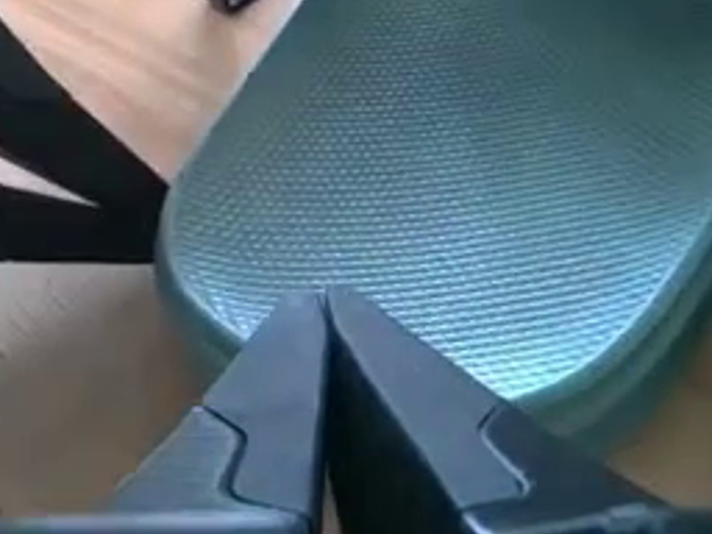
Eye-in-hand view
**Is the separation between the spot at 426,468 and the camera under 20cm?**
yep

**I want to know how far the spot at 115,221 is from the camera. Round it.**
16cm

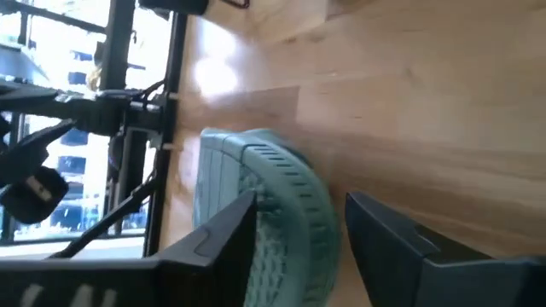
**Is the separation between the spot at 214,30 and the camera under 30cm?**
nope

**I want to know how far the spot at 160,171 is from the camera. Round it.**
61cm

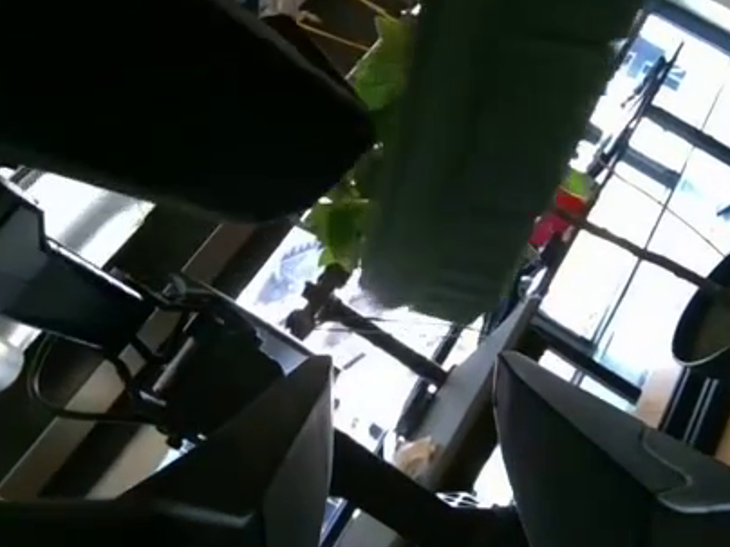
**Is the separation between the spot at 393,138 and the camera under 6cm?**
nope

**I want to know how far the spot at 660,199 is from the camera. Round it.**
322cm

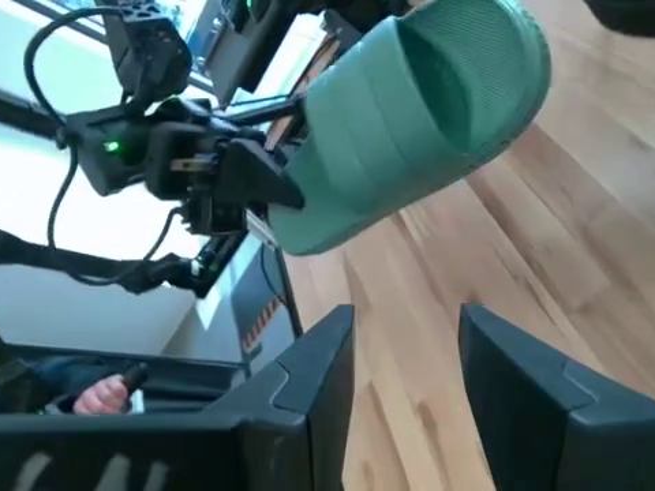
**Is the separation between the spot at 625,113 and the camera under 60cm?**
yep

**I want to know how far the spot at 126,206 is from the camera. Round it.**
330cm

